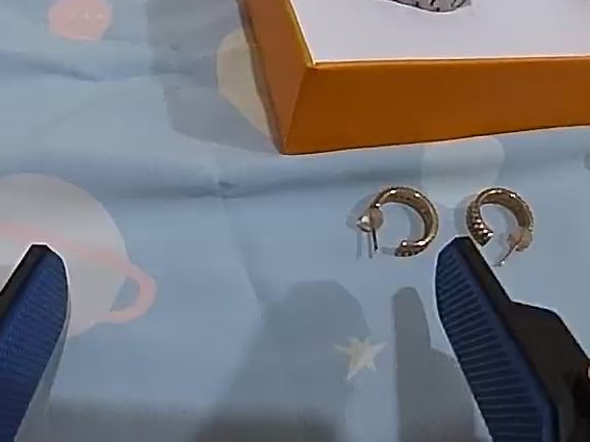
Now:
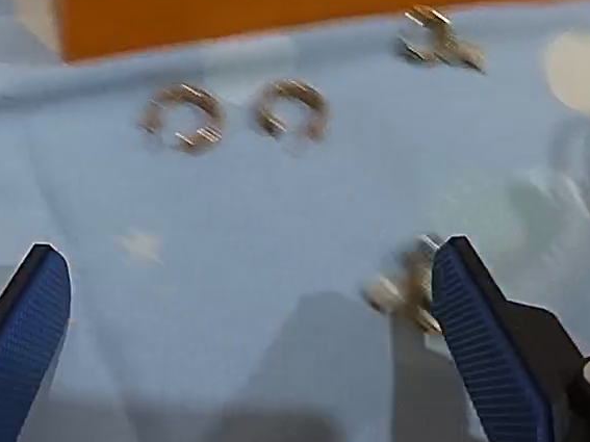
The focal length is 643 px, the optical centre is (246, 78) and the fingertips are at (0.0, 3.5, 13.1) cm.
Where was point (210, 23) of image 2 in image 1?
[428, 122]
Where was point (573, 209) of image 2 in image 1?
out of view
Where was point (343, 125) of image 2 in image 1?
[542, 234]
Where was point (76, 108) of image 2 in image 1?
[288, 200]
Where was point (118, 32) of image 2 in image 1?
[338, 125]
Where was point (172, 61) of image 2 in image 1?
[389, 159]
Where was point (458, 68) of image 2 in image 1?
out of view
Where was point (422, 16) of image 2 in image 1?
out of view
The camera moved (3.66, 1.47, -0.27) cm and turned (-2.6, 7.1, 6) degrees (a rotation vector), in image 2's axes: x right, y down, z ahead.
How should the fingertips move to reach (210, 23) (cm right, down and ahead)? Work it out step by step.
Match in image 1: (428, 122)
Lens distortion: small
Without the rotation = (428, 122) rotated by (2.6, -7.1, -6) degrees = (346, 77)
Parallax in x = 346 − 210 = 136 px
Pixels from centre = 346 − 246 = 100 px
Depth = (focal length × move right − pixels from centre × move ahead) / parallax = (643 × 3.66 − 100 × (-0.27)) / 136 = (2353.38 − (-27)) / 136 = 2380.38 / 136 = 17.5 cm
Right of the camera = (x − centre x) × depth / focal length = (210 − 246) × 17.5 / 643 = -1.0 cm
Down from the camera = (y − centre y) × depth / focal length = (23 − 78) × 17.5 / 643 = -1.5 cm
From the fingertips = (right, down, depth) − fingertips = (-1.0, -1.5, 17.5) − (0.0, 3.5, 13.1) = (-1.0, -5.0, 4.4) cm
Would closing now pinch that exact spot? no
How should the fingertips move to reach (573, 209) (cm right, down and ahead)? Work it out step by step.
Match in image 1: out of view, so can't triangulate
Depth by eye ≈ 15.6 cm
Right of the camera ≈ 8.9 cm
Down from the camera ≈ 3.6 cm
From the fingertips = (right, down, depth) − fingertips = (8.9, 3.6, 15.6) − (0.0, 3.5, 13.1) = (8.9, 0.1, 2.5) cm
Would closing now pinch that exact spot? no
